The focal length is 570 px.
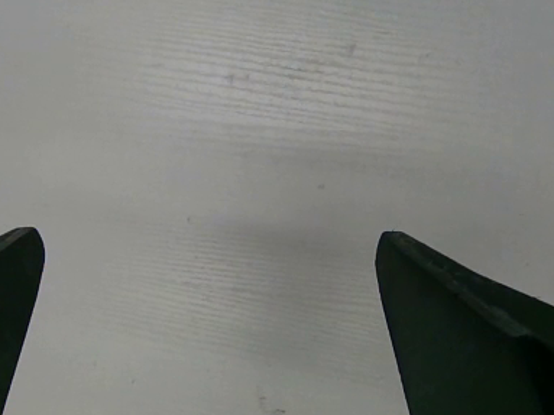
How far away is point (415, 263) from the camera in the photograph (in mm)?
122

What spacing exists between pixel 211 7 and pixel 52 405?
9.78 inches

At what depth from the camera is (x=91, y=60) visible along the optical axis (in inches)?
11.97

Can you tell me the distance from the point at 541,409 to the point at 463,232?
23.5 cm

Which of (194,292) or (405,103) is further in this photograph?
(194,292)

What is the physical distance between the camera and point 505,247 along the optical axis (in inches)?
11.88

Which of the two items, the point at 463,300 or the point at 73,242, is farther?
the point at 73,242

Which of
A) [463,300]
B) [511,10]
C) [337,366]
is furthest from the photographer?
[337,366]

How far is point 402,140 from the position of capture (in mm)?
298

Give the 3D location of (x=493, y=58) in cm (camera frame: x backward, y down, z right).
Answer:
(-29.0, -7.5, 10.9)

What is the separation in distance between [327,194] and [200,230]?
0.237 ft

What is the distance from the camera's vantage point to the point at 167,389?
12.79 inches

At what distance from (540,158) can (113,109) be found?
22.6 cm

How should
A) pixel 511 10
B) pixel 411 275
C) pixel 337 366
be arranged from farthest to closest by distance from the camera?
1. pixel 337 366
2. pixel 511 10
3. pixel 411 275

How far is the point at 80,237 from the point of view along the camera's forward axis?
31.7 cm

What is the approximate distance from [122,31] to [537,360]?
279mm

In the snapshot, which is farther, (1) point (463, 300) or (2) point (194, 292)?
(2) point (194, 292)

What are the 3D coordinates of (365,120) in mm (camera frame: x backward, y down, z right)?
(-298, -46, 46)

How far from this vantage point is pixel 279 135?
0.992 ft

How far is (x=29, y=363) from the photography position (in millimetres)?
329

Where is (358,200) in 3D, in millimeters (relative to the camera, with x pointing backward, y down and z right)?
(-304, -4, 42)

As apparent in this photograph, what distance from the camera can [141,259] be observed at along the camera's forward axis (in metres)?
0.317

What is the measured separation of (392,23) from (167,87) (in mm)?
123
